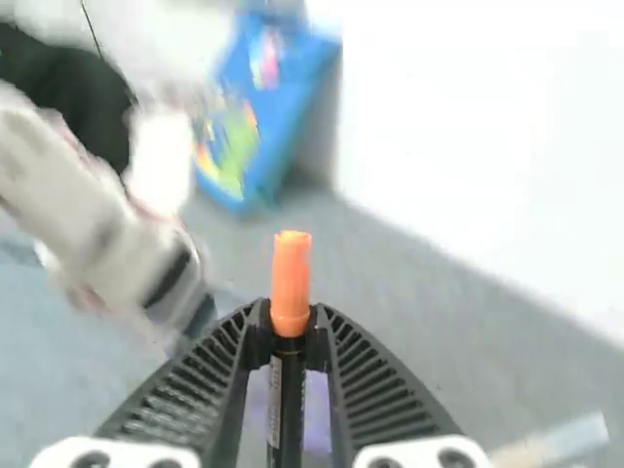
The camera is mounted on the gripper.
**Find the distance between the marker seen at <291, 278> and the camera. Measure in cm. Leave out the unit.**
11.9

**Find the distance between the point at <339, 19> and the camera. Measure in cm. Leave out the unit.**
58.3

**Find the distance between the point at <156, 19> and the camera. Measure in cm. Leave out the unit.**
87.1

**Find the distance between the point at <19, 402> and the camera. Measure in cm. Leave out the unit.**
40.0

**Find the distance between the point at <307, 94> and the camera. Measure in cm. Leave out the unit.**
61.7

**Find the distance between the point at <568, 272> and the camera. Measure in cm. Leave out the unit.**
48.9

